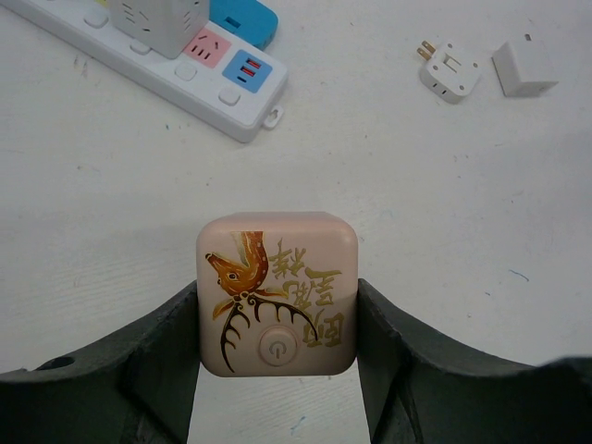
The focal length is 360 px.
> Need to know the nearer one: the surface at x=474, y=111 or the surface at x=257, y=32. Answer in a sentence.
The surface at x=257, y=32 is the nearer one.
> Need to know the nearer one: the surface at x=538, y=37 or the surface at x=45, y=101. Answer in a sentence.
The surface at x=45, y=101 is the nearer one.
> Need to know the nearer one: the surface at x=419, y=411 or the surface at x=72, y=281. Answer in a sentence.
The surface at x=419, y=411 is the nearer one.
